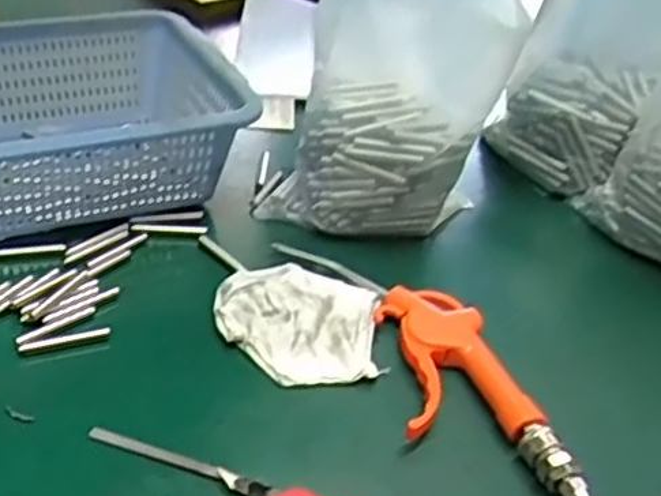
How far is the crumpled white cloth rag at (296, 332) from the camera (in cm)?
54.7
